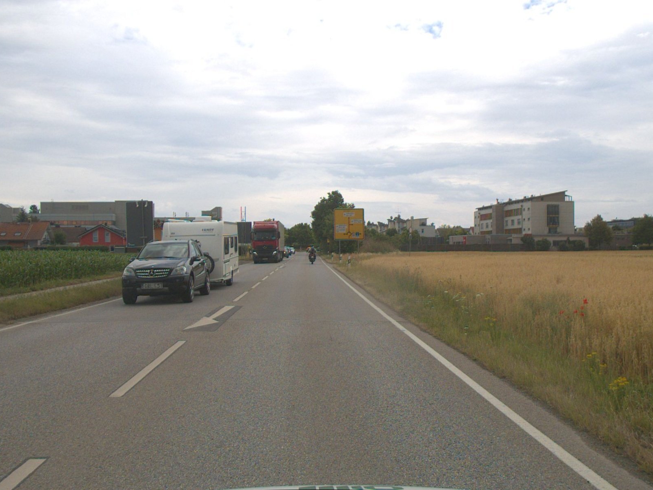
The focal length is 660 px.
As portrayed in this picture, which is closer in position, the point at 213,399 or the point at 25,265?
the point at 213,399

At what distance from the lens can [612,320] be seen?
28.9ft

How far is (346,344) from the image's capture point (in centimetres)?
1033

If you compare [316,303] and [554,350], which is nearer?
[554,350]

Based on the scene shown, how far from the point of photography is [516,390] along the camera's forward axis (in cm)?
725

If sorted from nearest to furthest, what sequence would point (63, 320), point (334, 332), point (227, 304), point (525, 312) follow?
point (525, 312) < point (334, 332) < point (63, 320) < point (227, 304)

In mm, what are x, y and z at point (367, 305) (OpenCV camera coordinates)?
(1082, 1524, 17539)

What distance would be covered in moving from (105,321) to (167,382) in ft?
23.0

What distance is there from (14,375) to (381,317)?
8.39m

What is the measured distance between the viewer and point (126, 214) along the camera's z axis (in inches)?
1185

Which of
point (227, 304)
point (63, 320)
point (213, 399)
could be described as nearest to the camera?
point (213, 399)

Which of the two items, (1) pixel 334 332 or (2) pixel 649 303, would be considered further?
(1) pixel 334 332

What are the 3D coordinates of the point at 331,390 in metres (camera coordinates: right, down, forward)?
(0.05, 1.47, 7.01)

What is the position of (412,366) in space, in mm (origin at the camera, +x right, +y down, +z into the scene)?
(1125, 1510, 8649)

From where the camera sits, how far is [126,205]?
3013 centimetres

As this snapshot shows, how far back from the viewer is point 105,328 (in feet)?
40.5

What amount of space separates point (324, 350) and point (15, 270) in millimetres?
25005

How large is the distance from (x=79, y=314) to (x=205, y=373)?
341 inches

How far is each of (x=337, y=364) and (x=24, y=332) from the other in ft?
21.9

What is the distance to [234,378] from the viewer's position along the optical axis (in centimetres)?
758

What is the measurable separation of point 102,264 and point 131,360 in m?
35.6

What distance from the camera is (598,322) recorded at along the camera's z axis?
9.08m

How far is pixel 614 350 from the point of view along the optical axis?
771 cm
